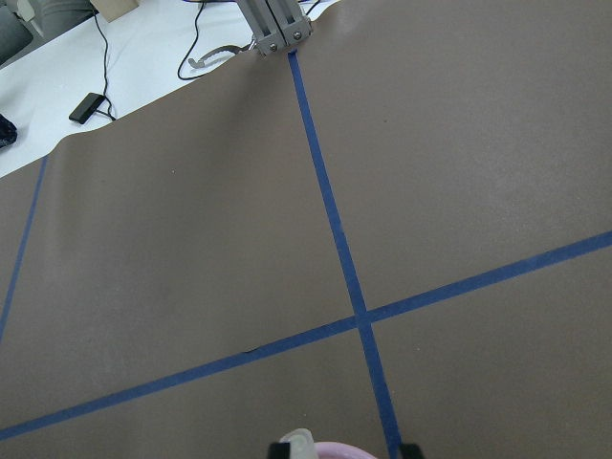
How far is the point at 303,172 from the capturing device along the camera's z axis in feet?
1.433

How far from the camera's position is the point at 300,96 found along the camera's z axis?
0.497 m

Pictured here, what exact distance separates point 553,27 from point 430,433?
0.373 m

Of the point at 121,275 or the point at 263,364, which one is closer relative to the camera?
the point at 263,364

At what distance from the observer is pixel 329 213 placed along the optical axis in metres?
0.398

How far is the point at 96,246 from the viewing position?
0.503 m

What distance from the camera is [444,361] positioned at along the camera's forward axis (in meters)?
0.298

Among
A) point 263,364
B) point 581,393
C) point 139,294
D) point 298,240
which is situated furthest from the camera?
point 139,294

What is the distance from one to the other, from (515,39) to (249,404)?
1.327 ft

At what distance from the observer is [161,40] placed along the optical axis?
0.939m

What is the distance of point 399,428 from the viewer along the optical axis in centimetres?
28.8

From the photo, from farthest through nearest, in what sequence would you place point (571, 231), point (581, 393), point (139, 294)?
point (139, 294) → point (571, 231) → point (581, 393)

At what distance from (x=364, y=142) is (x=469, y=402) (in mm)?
247

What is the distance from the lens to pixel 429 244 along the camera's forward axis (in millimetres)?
346

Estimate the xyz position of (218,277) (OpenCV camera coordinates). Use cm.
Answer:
(-8.1, 4.6, 41.1)

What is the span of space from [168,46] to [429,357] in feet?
2.786

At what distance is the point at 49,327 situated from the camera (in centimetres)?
46.4

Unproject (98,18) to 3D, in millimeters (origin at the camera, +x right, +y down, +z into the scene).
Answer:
(-540, -543, 1141)

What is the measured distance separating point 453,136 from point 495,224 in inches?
3.81

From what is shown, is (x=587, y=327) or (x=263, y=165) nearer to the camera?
(x=587, y=327)

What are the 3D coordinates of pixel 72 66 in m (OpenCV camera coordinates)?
(-0.558, -0.386, 1.050)

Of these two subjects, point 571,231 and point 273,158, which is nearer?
point 571,231

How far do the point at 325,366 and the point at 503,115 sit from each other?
259 mm
